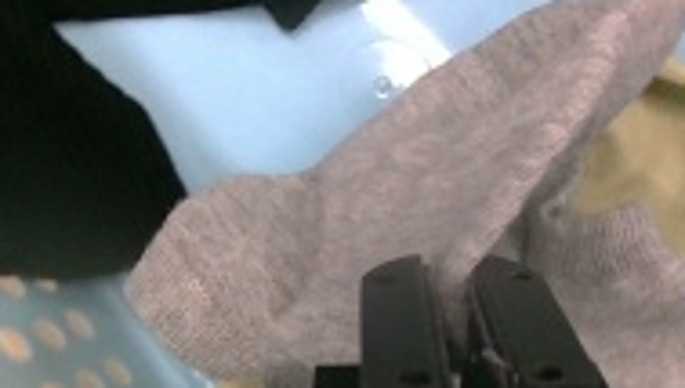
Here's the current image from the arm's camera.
> Guess how far the point at (x=9, y=215) is from the lens. I need it in m. Tell me briefly.
Somewhere near 0.182 metres.
> Guess how far the point at (x=168, y=121) is from the lens. I need it in m. Tell me briefly.
Somewhere near 0.220 metres.
> Guess how far the point at (x=215, y=5) is from the lens. I need it in m. Tell me briefly.
Somewhere near 0.219 metres.
